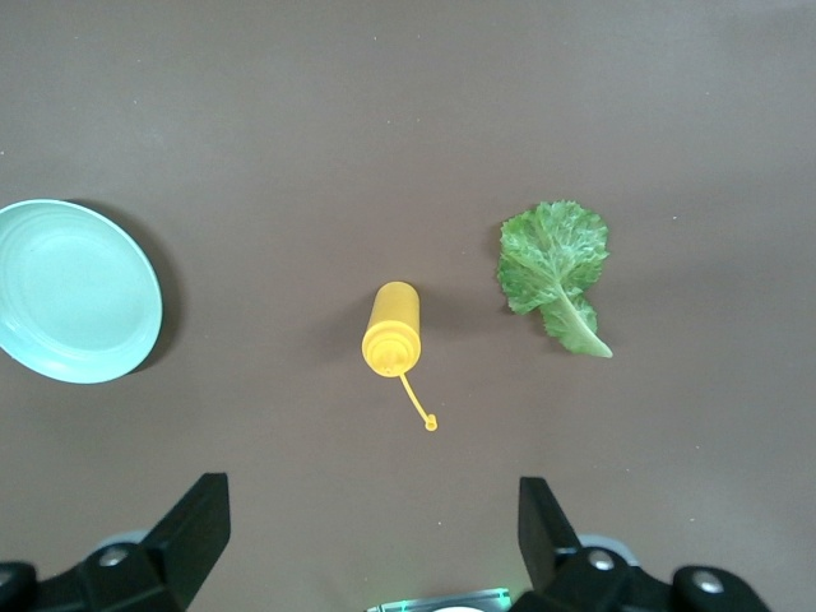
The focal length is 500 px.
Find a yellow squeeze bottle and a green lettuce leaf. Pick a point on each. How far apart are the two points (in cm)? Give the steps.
Yellow squeeze bottle: at (392, 347), depth ≈ 38.5 cm
Green lettuce leaf: at (553, 242), depth ≈ 49.2 cm
Gap across the image ≈ 18.4 cm
Depth gap = 49.2 - 38.5 = 10.7 cm
Total distance = sqrt(gap across the image^2 + depth gap^2) = sqrt(18.4^2 + 10.7^2) = 21.3 cm
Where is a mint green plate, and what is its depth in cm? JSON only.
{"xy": [80, 296], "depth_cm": 52.7}
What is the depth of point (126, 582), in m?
0.098
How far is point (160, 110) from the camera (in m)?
0.470
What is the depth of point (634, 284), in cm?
52.1
